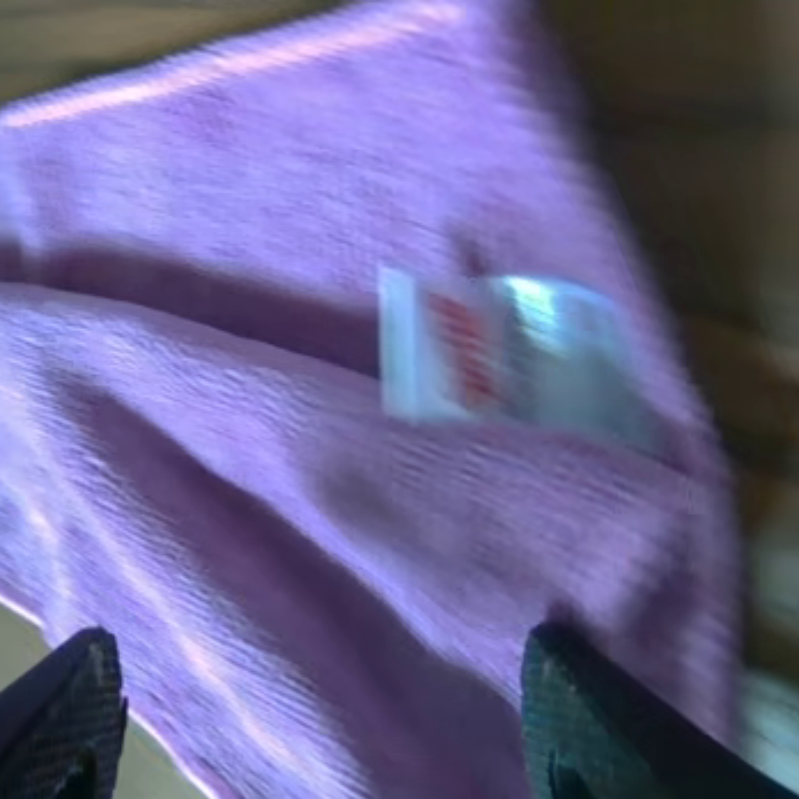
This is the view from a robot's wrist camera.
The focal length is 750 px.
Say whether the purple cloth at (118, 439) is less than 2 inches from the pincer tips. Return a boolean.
False
